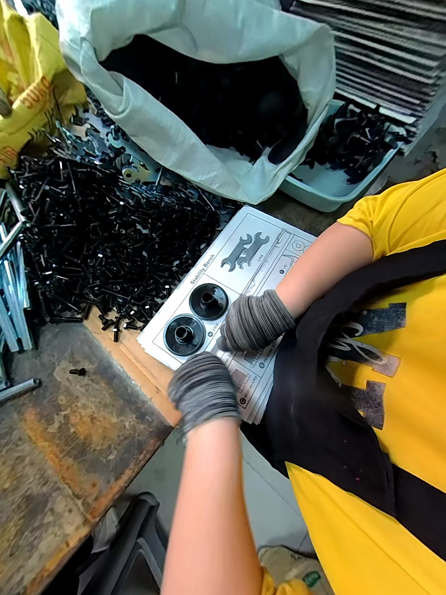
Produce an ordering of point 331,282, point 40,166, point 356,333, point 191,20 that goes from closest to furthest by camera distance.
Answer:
1. point 356,333
2. point 331,282
3. point 191,20
4. point 40,166

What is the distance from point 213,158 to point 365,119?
42.0cm

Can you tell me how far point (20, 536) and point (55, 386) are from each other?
0.205m

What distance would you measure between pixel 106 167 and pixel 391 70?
674 mm

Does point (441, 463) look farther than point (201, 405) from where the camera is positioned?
No

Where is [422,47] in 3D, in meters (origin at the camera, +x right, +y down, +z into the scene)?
(0.410, -0.514, 0.403)

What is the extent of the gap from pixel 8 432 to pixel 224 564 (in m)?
0.409

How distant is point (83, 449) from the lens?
320 mm

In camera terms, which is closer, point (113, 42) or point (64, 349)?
point (113, 42)

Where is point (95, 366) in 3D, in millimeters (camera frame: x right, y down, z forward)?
(-238, 129, 364)

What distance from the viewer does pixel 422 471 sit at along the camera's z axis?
4.07 inches

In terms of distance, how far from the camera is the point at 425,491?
0.323 feet

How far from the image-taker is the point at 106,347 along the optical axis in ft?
1.231

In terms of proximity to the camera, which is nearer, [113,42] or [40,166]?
[113,42]

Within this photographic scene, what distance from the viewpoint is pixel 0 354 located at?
35.9cm

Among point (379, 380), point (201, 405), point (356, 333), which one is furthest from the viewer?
point (201, 405)

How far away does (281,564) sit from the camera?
2.355 feet

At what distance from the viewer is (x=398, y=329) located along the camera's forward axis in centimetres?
16.3

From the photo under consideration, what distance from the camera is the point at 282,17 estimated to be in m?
0.308

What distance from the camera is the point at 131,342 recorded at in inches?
14.80

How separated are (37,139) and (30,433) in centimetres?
56.5

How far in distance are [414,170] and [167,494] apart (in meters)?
2.020

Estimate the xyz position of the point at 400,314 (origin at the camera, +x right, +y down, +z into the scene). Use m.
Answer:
(0.148, 0.014, 0.163)
